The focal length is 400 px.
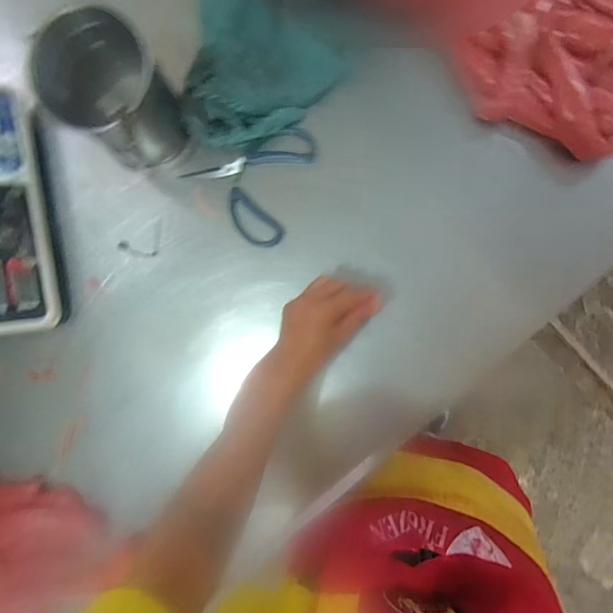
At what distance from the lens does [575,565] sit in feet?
3.98

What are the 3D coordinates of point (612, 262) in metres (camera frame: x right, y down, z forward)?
(0.387, -0.055, 0.483)

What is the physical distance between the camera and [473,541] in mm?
394

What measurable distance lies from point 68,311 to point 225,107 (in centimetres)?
35.3

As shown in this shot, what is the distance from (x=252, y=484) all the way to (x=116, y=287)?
33.9cm

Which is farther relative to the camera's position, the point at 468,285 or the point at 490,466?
the point at 490,466

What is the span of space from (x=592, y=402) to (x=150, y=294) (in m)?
1.36

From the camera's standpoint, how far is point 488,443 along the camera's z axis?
1.22m

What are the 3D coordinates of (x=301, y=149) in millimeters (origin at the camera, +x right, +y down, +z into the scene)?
(-5, -212, 554)

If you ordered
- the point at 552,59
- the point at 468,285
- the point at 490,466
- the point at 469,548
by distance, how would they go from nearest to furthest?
the point at 469,548
the point at 552,59
the point at 468,285
the point at 490,466

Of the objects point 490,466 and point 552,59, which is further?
point 490,466

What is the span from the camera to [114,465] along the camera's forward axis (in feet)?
1.88

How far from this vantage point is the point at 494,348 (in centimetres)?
56.1

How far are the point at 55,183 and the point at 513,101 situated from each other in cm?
61.7

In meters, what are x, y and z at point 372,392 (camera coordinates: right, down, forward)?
(0.101, 0.132, 0.596)

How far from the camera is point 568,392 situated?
1.21 meters

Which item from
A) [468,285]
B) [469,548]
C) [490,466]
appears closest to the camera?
[469,548]

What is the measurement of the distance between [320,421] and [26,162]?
1.780 feet

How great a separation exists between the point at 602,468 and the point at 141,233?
1.48 metres

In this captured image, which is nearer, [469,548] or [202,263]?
[469,548]

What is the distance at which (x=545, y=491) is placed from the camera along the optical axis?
48.69 inches

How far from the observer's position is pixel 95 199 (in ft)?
1.93

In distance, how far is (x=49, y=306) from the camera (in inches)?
22.47
